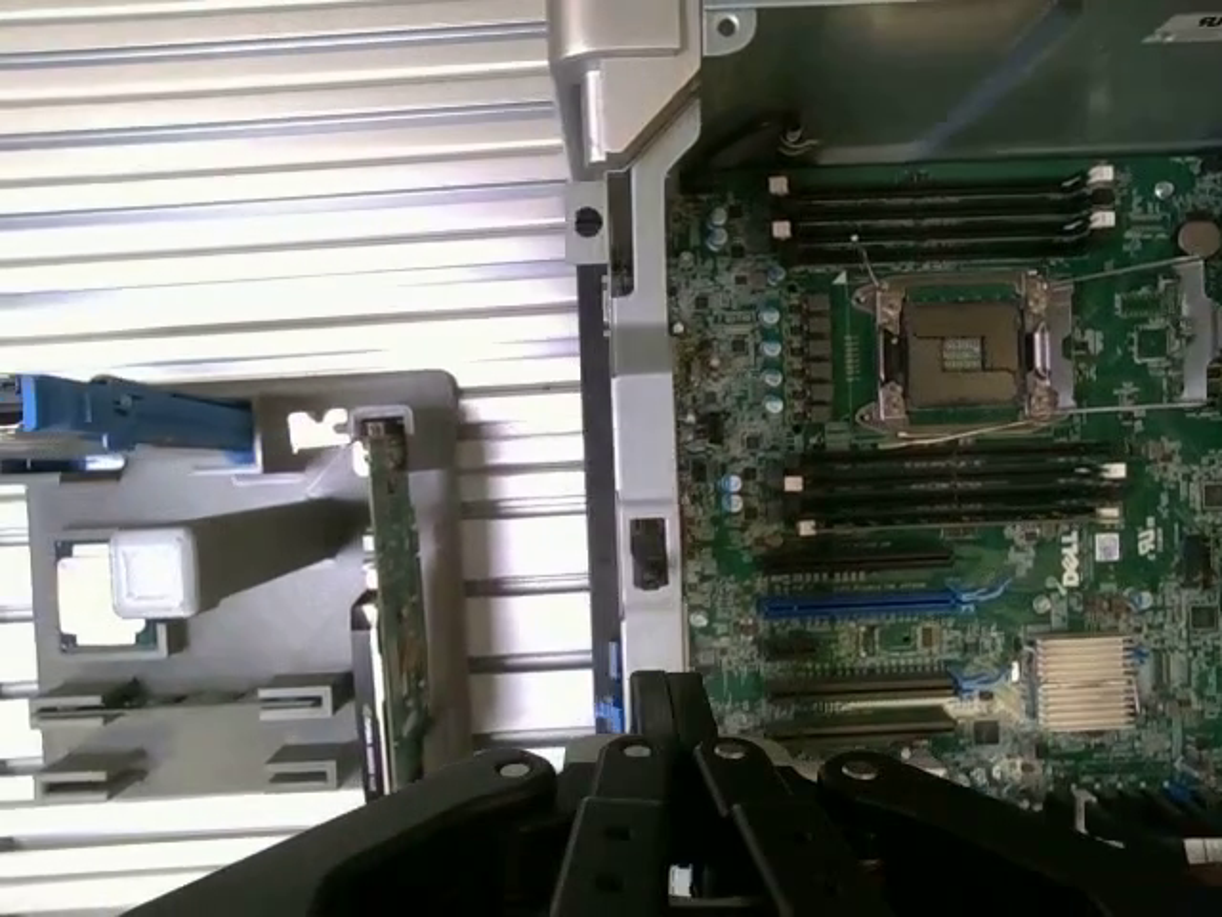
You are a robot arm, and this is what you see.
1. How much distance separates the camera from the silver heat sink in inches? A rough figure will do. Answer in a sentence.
I'd say 14 inches.
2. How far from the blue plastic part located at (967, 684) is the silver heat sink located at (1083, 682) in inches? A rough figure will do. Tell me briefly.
2 inches or so.
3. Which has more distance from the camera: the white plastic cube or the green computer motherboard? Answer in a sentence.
That's the green computer motherboard.
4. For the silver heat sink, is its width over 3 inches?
no
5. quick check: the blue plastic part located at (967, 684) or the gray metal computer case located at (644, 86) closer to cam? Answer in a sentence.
That's the gray metal computer case.
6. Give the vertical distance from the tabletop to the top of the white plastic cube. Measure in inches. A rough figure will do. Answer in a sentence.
It reaches 6 inches.
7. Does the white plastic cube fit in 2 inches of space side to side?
yes
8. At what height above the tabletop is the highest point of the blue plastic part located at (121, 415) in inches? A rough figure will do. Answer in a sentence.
Its top is 7 inches up.
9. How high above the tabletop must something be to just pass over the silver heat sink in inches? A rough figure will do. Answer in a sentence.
It reaches 1 inch.
